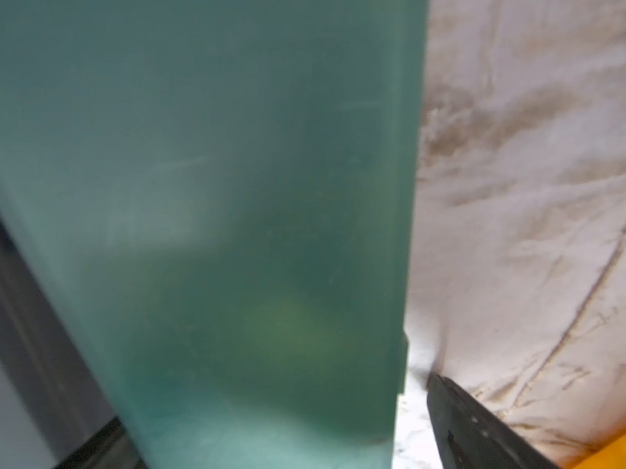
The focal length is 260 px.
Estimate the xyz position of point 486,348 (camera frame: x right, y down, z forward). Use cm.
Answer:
(5.9, 3.7, 9.2)

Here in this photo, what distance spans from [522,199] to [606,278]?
0.133 feet

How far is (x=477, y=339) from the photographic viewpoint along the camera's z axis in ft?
0.295

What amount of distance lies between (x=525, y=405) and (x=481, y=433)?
0.181 ft

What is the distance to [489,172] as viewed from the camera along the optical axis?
0.226 ft

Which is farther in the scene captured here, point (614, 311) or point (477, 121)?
point (614, 311)

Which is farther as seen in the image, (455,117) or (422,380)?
(422,380)

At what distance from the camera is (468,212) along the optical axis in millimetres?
73

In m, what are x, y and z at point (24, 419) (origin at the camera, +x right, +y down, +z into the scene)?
(-0.073, 0.044, 0.062)

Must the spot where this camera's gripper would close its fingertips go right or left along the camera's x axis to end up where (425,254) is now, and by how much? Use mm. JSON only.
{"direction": "right", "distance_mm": 36}

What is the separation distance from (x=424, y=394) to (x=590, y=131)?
0.295 feet

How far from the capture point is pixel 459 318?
8.6 cm

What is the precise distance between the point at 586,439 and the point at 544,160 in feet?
0.400

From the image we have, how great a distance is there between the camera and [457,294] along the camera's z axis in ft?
0.271

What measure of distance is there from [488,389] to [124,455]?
0.120 meters

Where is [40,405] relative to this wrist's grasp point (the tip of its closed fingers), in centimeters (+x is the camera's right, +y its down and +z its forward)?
(-6.6, -1.3, -3.1)

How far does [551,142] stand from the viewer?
67 millimetres

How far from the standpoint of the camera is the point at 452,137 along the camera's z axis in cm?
6.5

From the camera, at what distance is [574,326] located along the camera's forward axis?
8.9cm

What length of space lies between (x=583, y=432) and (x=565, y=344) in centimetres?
5.2

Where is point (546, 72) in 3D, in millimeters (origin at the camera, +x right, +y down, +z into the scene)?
(51, -33, 61)

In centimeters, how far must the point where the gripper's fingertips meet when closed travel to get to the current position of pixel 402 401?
4.0

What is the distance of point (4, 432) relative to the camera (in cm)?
6.3

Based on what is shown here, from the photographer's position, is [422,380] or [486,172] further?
[422,380]

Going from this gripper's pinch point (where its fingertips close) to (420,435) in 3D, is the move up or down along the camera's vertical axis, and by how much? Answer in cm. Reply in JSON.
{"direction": "down", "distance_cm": 2.5}
